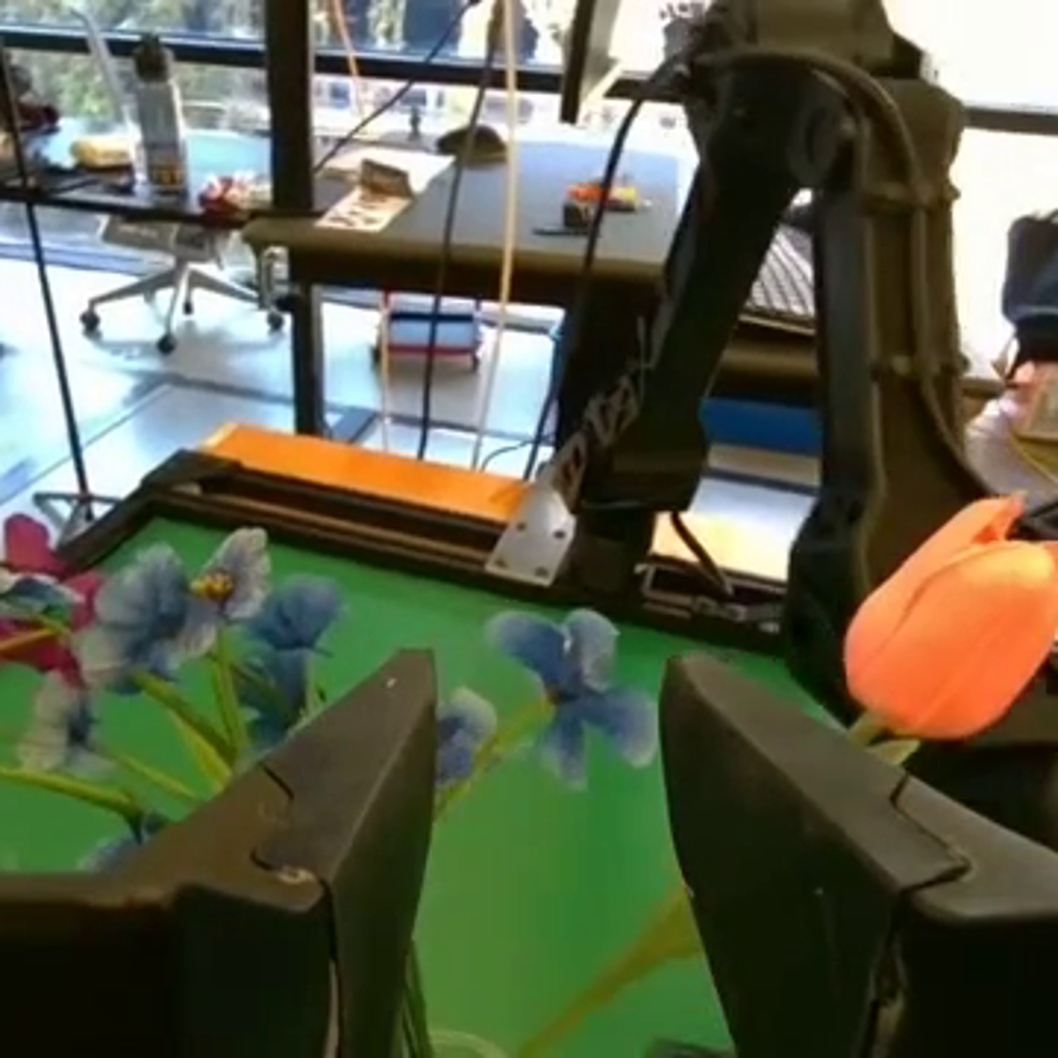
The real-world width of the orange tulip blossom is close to 31 millimetres.
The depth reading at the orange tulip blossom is 173 millimetres.
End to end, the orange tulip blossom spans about 45 millimetres.
